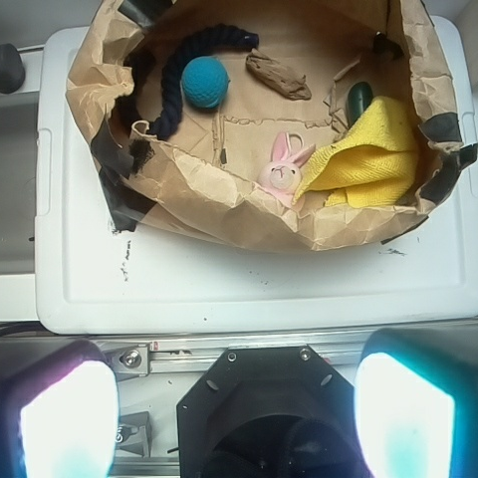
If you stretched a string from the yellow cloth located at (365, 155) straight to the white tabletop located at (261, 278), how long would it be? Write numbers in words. Thirteen centimetres.
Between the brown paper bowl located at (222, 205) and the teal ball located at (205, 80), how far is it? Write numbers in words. Fifteen centimetres.
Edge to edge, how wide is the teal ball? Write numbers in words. Four centimetres.
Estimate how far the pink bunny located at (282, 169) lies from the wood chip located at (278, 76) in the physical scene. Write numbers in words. Ten centimetres.
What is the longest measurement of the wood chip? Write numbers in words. Seven centimetres.
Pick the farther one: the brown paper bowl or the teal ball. The teal ball.
